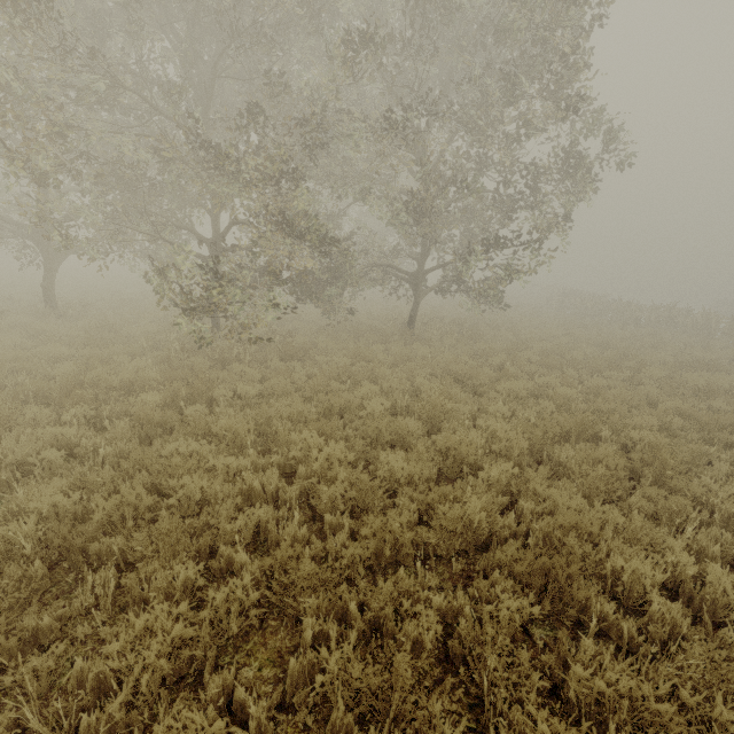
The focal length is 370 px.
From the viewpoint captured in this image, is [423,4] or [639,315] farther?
[639,315]

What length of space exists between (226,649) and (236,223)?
10.4 metres

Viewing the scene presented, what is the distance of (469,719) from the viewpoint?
2768mm

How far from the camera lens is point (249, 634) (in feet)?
10.7

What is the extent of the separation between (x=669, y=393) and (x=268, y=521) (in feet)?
36.1

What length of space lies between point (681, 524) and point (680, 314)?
1049 inches

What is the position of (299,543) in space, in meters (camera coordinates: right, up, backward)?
(-0.76, -1.98, -4.13)

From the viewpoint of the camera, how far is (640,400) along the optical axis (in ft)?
31.2

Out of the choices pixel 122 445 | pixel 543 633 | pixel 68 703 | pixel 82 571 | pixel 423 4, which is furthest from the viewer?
pixel 423 4

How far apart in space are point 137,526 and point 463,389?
770cm

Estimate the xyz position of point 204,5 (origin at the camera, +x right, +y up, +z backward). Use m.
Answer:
(-3.97, 8.86, -8.98)

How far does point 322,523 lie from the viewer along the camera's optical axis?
4.67m

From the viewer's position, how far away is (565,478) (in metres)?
5.66

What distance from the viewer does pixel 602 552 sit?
4.21m

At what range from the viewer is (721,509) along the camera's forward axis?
201 inches

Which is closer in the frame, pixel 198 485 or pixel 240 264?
pixel 198 485

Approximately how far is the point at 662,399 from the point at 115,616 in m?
11.7

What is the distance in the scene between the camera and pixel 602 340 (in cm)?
1636

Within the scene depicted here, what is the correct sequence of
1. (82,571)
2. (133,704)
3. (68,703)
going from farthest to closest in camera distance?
(82,571), (133,704), (68,703)

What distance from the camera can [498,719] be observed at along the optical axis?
2.44 m

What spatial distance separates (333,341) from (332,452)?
6.85 metres

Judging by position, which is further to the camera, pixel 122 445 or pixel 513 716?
pixel 122 445

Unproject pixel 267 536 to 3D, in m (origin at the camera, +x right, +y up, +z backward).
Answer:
(-1.19, -2.02, -4.39)
